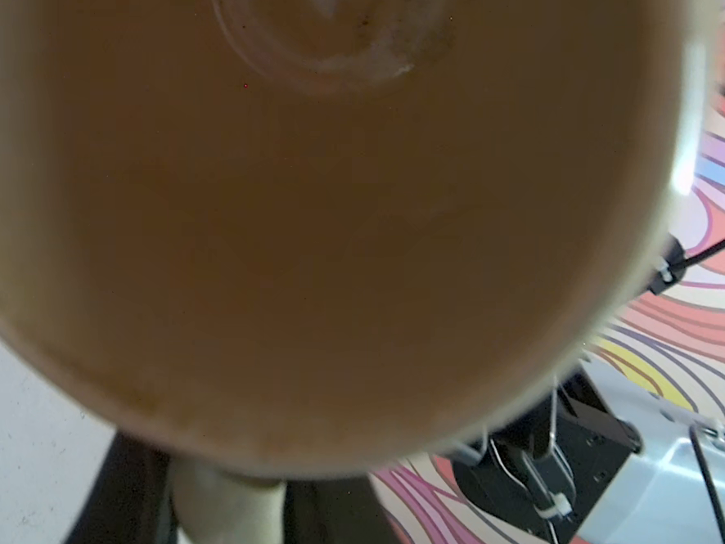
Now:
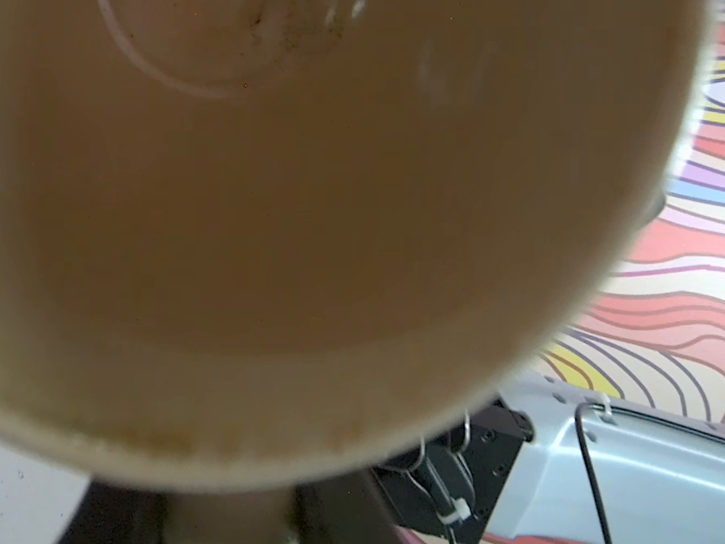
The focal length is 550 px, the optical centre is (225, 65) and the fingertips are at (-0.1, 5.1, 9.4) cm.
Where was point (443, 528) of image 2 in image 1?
[540, 521]
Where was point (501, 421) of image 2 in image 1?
[608, 428]
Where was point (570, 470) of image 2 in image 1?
[679, 491]
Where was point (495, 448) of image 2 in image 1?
[600, 453]
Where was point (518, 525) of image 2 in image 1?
[612, 535]
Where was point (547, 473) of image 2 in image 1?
[651, 488]
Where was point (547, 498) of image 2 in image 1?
[647, 514]
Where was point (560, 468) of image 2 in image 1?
[667, 486]
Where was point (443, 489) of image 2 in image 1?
[541, 484]
